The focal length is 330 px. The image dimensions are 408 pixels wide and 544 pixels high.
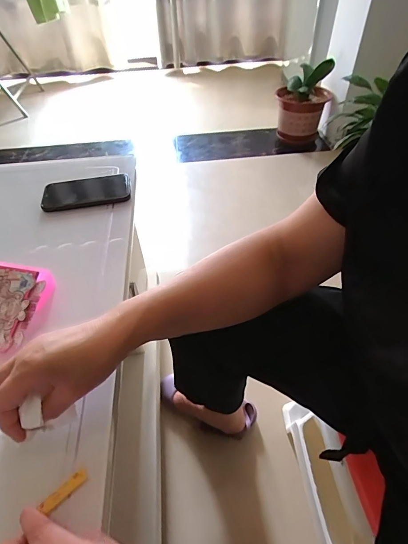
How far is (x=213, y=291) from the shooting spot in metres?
0.344

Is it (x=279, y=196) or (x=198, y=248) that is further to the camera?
(x=279, y=196)

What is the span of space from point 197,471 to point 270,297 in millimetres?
535

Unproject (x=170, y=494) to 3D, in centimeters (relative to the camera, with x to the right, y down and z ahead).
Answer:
(-6.8, 45.7, 66.8)

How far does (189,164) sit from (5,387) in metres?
1.515

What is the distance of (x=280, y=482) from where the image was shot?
69.3cm

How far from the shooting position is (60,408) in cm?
29.0

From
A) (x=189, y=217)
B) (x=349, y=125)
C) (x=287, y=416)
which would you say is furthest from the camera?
(x=189, y=217)

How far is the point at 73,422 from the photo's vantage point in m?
0.314

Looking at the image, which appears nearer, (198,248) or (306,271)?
(306,271)

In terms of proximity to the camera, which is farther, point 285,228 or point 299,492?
point 299,492

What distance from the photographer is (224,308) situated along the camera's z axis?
0.350 m

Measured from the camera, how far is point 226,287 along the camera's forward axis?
13.71 inches

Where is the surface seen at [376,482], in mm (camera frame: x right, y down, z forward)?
(236, 288, 444)

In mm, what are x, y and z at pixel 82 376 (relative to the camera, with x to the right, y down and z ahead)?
(-107, 92, 286)

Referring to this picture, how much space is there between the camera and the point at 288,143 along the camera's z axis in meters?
1.647

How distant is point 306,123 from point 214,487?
1.611 metres

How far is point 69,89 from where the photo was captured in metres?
2.448

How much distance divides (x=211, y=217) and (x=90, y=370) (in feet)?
4.201

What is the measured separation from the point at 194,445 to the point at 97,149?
1532 millimetres

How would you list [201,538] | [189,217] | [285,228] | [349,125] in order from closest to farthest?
[285,228] → [201,538] → [349,125] → [189,217]

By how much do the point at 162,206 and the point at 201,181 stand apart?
223 mm

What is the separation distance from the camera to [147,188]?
1501mm
